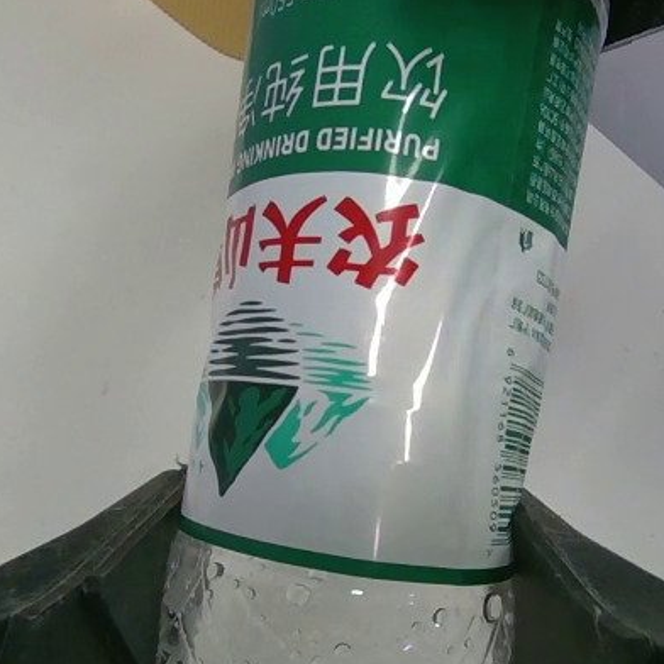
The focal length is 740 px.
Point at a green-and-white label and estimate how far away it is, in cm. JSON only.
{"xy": [417, 97], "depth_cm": 10.4}
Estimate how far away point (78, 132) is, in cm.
48.3
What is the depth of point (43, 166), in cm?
46.5
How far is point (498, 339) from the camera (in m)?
0.110
